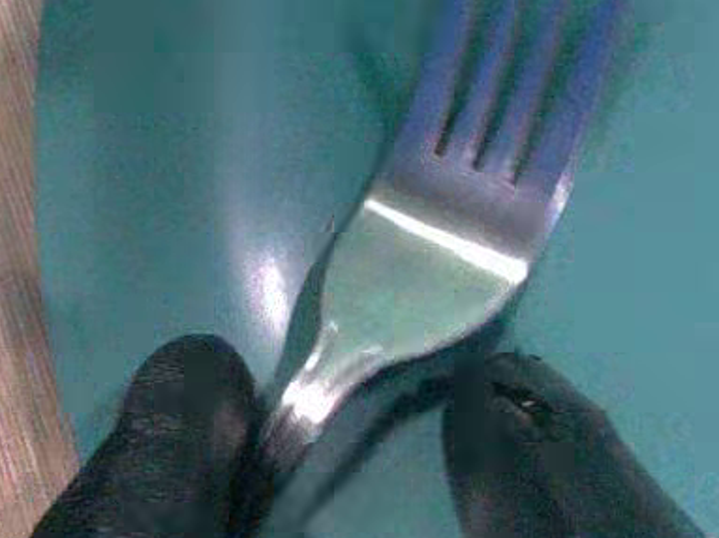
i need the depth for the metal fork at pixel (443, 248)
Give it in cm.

About 10.7 centimetres

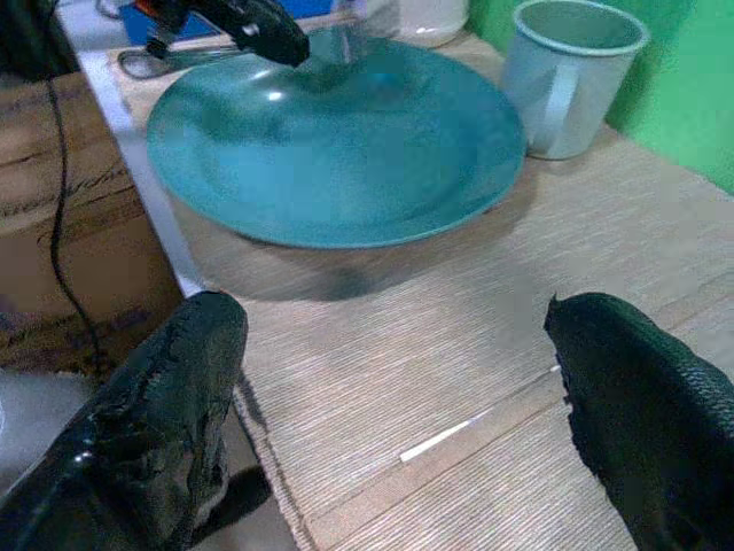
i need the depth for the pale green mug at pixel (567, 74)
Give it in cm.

About 27.3 centimetres

